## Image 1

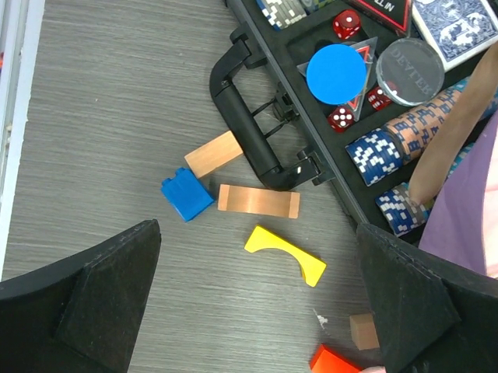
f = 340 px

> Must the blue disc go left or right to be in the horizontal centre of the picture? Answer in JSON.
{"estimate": "left"}
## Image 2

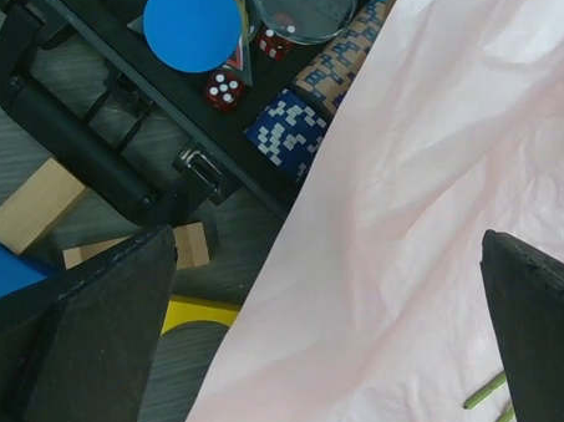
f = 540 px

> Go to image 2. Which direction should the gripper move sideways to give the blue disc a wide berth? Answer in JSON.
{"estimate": "right"}
